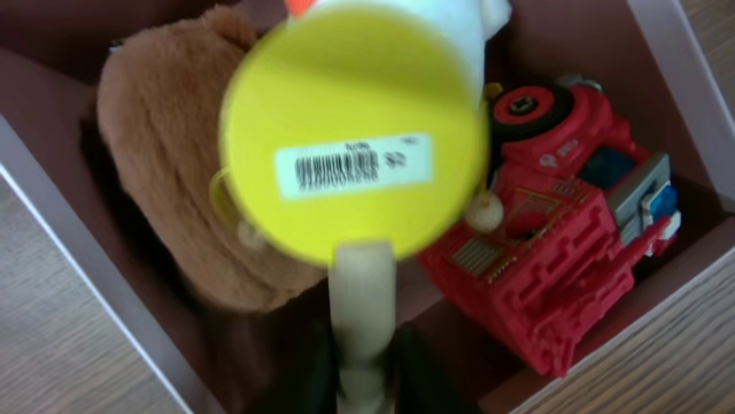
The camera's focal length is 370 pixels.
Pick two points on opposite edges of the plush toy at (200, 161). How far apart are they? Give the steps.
Real span ≈ 9.6 cm
Opposite edges: (160, 27), (245, 312)
Span in the image = √((245 - 160)² + (312 - 27)²) = 297 px
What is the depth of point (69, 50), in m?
0.136
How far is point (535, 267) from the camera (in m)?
0.114
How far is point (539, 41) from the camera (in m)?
0.163
